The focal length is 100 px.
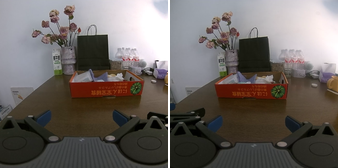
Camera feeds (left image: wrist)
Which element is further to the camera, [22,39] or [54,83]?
[22,39]

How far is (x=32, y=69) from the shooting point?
95.6 cm

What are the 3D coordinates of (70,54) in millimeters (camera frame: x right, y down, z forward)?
(-108, -241, 762)

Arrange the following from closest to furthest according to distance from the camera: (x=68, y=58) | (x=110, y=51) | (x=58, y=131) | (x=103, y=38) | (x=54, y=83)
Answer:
(x=58, y=131)
(x=54, y=83)
(x=103, y=38)
(x=68, y=58)
(x=110, y=51)

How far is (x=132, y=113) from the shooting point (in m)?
0.286

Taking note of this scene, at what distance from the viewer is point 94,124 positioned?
0.848 feet

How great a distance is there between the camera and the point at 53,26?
78.9cm

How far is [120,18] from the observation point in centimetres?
70.8

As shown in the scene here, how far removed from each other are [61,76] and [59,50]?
0.233 metres

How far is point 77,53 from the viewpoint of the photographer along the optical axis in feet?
2.496

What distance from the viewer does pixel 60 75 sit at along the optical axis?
82.7cm

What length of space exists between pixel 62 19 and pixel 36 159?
998 millimetres

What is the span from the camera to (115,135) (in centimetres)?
6.1

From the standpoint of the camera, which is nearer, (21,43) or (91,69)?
(91,69)

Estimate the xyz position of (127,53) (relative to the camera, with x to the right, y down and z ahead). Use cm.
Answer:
(40.0, -27.9, 79.5)

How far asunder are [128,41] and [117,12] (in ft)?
1.003

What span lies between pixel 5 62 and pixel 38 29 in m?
0.666

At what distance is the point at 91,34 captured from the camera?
79.7 centimetres

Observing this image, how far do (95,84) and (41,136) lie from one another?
13.23 inches

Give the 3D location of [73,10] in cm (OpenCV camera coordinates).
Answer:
(-6.6, -48.2, 49.3)

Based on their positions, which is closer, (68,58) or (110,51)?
(68,58)

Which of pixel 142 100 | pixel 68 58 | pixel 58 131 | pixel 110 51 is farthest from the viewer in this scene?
pixel 110 51

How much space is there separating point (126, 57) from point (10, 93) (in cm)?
150.5
